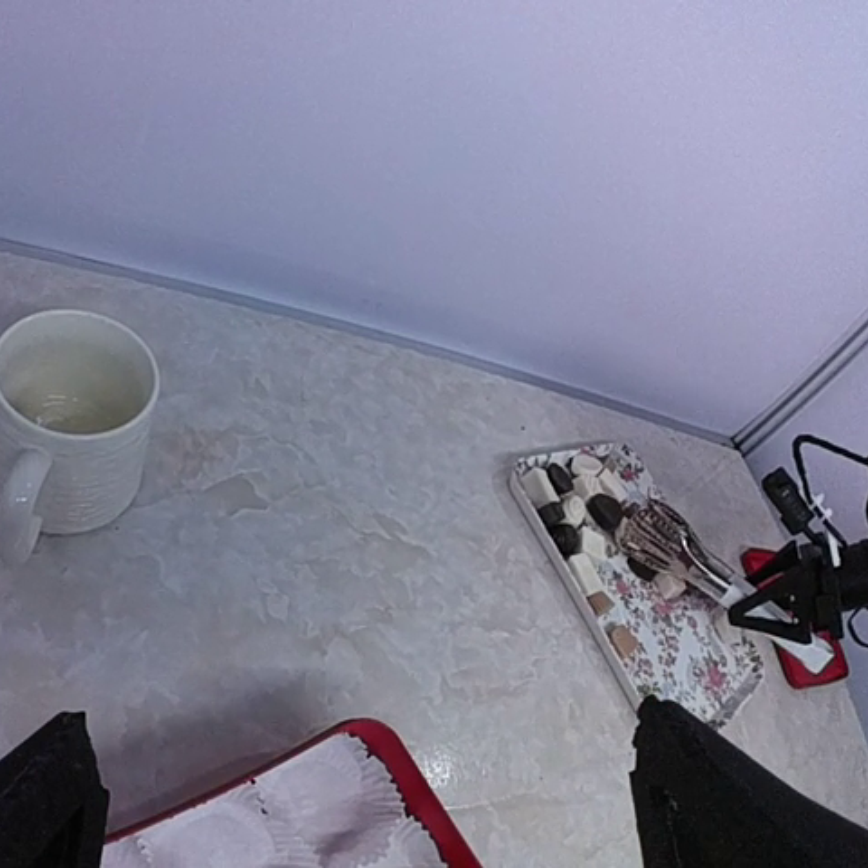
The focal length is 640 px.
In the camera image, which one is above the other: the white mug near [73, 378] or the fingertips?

The white mug near [73, 378] appears above the fingertips in the camera image.

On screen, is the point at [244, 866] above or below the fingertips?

The point at [244, 866] appears below the fingertips in the image.

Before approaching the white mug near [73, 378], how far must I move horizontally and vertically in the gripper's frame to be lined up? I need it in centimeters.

The gripper should go 16.6 cm to the left and 3.6 cm down.

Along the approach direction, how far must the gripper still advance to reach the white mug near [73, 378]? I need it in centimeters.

Approx. 26.4 cm.

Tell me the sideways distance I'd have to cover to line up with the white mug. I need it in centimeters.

16.6 cm to the left or so.

